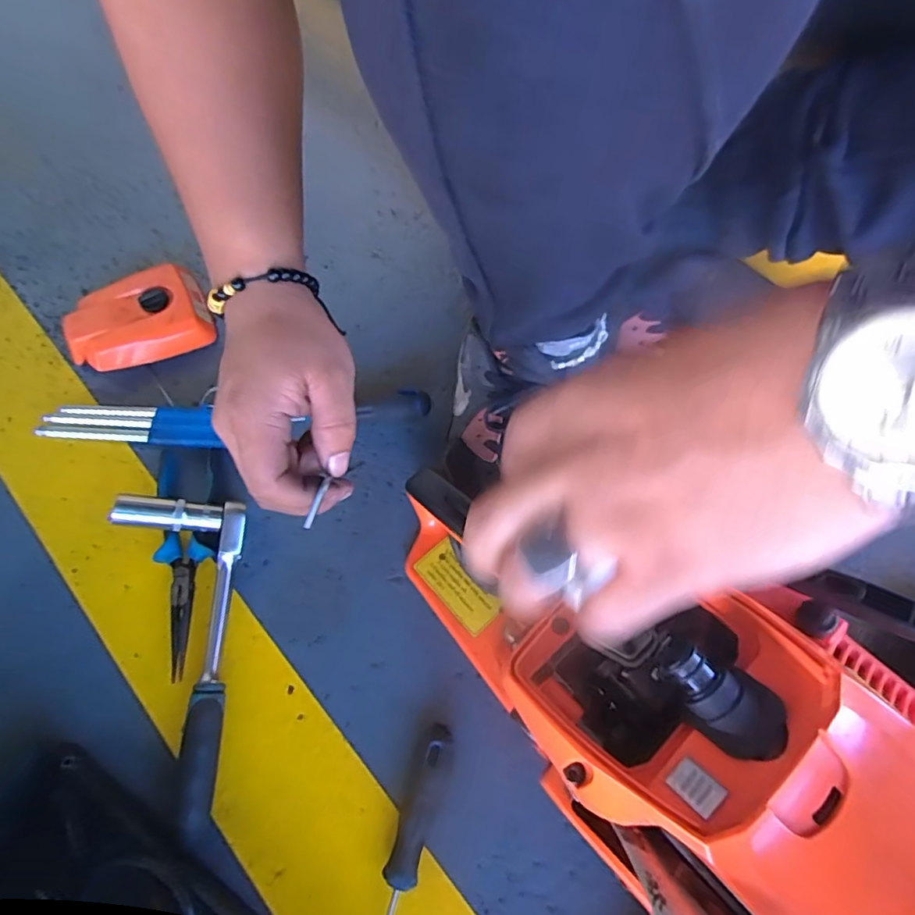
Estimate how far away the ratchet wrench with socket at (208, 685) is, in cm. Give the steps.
Edge pixels: (213, 505), (186, 846)
True span ~ 25.5 cm
Span in the image = sqrt((213 - 186)**2 + (846 - 505)**2) = 342 px
Focal length ~ 550 px
Depth = focal length * true span / span in the image = 550 * 25.5 / 342 = 41.0 cm
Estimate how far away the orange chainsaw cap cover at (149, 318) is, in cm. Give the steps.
Edge pixels: (65, 344), (204, 298)
True span ~ 14.3 cm
Span in the image = sqrt((204 - 65)**2 + (344 - 298)**2) = 146 px
Depth = focal length * true span / span in the image = 550 * 14.3 / 146 = 53.9 cm
